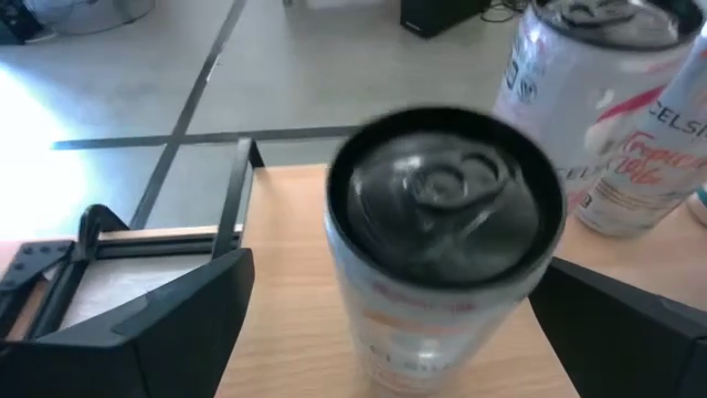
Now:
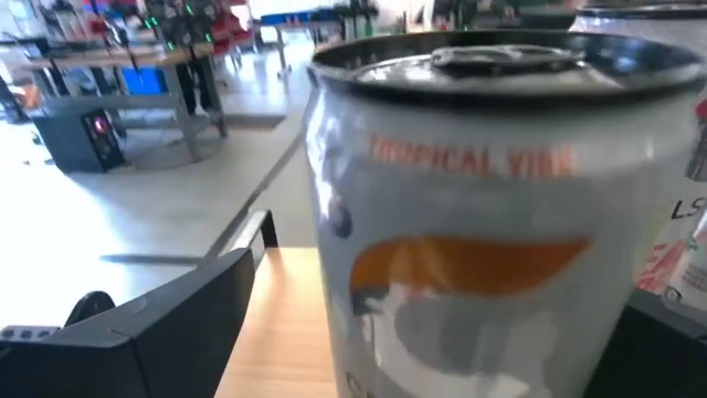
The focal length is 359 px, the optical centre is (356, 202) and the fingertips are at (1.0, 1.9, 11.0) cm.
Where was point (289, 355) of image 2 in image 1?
[297, 266]
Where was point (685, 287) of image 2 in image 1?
[597, 195]
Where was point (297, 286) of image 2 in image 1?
[297, 206]
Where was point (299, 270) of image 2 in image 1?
[296, 191]
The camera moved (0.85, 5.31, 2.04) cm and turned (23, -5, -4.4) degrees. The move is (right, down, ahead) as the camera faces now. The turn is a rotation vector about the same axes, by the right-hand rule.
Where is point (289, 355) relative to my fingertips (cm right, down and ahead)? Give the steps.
In image 1: (297, 266)
Lens distortion: small
Corrected for the turn = (297, 266) rotated by (-23, 5, 4.4) degrees = (310, 429)
Disparity in y = 429 − 355 = 74 px
Pixels from centre = 429 − 202 = 227 px
Depth = (focal length × move down − pixels from centre × move ahead) ÷ disparity = (359 × 5.31 − 227 × 2.04) ÷ 74 = (1906.29 − 463.08) ÷ 74 = 1443.21 ÷ 74 = 19.5 cm
Right of the camera = (x − centre x) × depth ÷ focal length = (289 − 356) × 19.5 ÷ 359 = -3.6 cm
Down from the camera = (y − centre y) × depth ÷ focal length = (355 − 202) × 19.5 ÷ 359 = 8.3 cm
Offset = (right, down, depth) − fingertips = (-3.6, 8.3, 19.5) − (1.0, 1.9, 11.0) = (-4.6, 6.4, 8.5) cm
Between the fingers? no
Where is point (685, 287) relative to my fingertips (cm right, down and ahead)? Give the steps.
In image 1: (597, 195)
Lens distortion: small
Corrected for the turn = (597, 195) rotated by (-23, 5, 4.4) degrees = (665, 375)
Disparity in y = 375 − 287 = 88 px
Pixels from centre = 375 − 202 = 173 px
Depth = (focal length × move down − pixels from centre × move ahead) ÷ disparity = (359 × 5.31 − 173 × 2.04) ÷ 88 = (1906.29 − 352.92) ÷ 88 = 1553.37 ÷ 88 = 17.7 cm
Right of the camera ≈ 16.4 cm
Down from the camera ≈ 4.3 cm
Offset = (right, down, depth) − fingertips = (16.4, 4.3, 17.7) − (1.0, 1.9, 11.0) = (15.4, 2.4, 6.7) cm
Between the fingers? no
